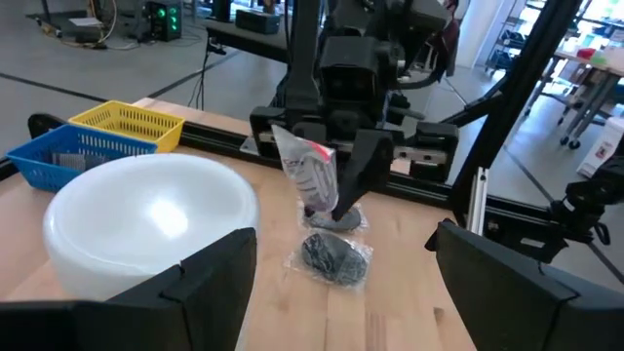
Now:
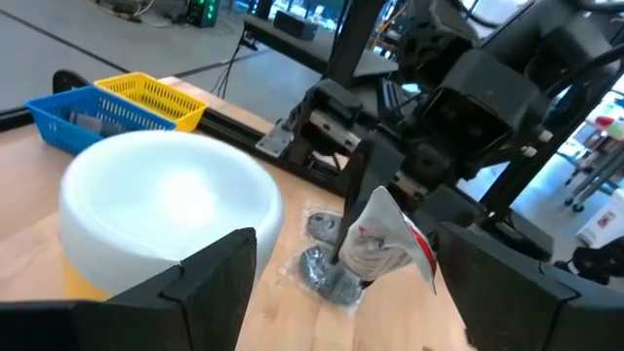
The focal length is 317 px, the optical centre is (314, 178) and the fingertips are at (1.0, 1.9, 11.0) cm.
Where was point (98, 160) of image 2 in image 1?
[77, 194]
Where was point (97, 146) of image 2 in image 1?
[75, 181]
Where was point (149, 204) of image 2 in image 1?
[131, 227]
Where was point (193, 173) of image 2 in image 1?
[169, 190]
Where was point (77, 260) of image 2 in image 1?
[72, 289]
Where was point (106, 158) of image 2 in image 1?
[85, 191]
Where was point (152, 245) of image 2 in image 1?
[137, 264]
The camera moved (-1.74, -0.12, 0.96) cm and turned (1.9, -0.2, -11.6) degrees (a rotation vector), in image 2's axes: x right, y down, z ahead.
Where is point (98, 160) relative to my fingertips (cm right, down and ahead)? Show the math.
In image 1: (77, 194)
Lens distortion: small, but the parallax is too slight for a reliable depth
Depth ≈ 14.8 cm
Right of the camera = (x - centre x) * depth / focal length = (98 - 314) * 14.8 / 317 = -10.1 cm
Down from the camera = (y - centre y) * depth / focal length = (160 - 178) * 14.8 / 317 = -0.8 cm
Offset = (right, down, depth) - fingertips = (-10.1, -0.8, 14.8) - (1.0, 1.9, 11.0) = (-11.1, -2.7, 3.8) cm
Is that point where the fingertips would close? no
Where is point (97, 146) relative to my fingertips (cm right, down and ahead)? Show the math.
In image 1: (75, 181)
Lens distortion: small, but the parallax is too slight for a reliable depth
Depth ≈ 15.6 cm
Right of the camera = (x - centre x) * depth / focal length = (97 - 314) * 15.6 / 317 = -10.7 cm
Down from the camera = (y - centre y) * depth / focal length = (146 - 178) * 15.6 / 317 = -1.6 cm
Offset = (right, down, depth) - fingertips = (-10.7, -1.6, 15.6) - (1.0, 1.9, 11.0) = (-11.7, -3.5, 4.6) cm
Is that point where the fingertips would close? no
